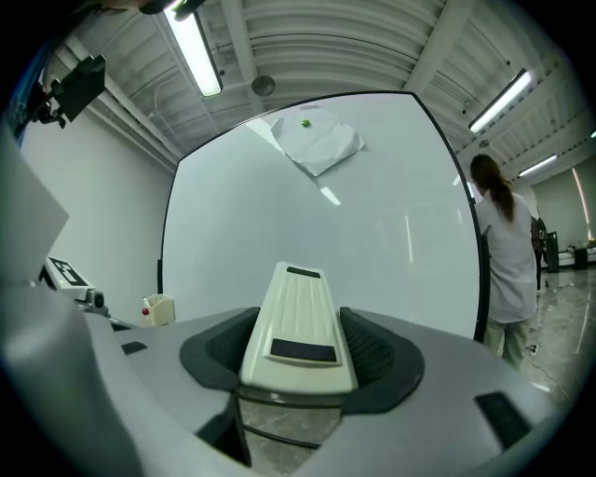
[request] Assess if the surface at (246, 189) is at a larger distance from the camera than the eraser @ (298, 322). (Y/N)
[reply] Y.
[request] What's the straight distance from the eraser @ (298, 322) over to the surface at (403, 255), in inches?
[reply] 12.2
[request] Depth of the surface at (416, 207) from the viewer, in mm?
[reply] 280
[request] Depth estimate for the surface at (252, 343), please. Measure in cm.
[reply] 5.9
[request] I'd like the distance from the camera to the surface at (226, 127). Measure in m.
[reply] 1.500
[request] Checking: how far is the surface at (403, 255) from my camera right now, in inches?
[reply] 10.8
